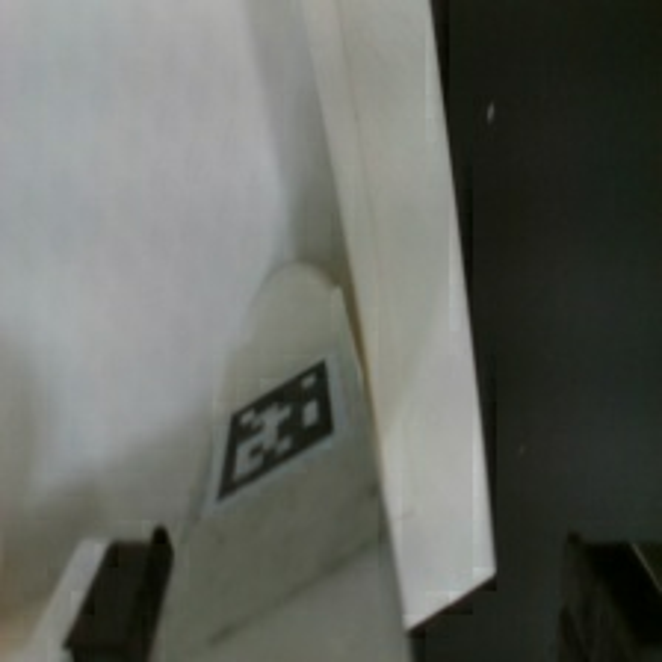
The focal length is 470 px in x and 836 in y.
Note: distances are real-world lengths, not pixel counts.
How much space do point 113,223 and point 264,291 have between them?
1.75 inches

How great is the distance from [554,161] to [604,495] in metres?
0.073

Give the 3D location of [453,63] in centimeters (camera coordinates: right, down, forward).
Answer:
(3.5, -4.4, 13.9)

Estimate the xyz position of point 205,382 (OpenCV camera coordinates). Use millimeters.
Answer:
(-41, 10, 145)

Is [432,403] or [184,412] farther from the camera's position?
[184,412]

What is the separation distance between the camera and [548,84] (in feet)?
0.471

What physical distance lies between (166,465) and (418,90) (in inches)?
3.92

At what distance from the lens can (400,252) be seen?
0.383 ft

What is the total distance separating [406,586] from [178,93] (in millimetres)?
101

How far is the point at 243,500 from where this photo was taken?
7.6 centimetres

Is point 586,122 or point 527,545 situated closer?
point 586,122

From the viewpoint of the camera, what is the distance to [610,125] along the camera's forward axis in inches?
5.82

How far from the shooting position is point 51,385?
0.141 m

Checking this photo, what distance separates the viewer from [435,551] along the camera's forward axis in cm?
13.2

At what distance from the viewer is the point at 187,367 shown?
5.66 inches

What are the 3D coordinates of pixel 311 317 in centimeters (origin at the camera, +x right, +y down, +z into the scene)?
(-0.6, -0.1, 11.3)

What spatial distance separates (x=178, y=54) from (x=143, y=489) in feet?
0.250

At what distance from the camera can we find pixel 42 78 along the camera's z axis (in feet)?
0.417

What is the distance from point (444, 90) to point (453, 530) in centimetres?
7.3

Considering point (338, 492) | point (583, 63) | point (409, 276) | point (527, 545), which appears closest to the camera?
point (338, 492)

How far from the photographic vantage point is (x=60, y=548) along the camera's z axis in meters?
0.150

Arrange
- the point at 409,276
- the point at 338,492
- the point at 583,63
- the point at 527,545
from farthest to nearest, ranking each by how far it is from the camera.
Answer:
the point at 527,545, the point at 583,63, the point at 409,276, the point at 338,492
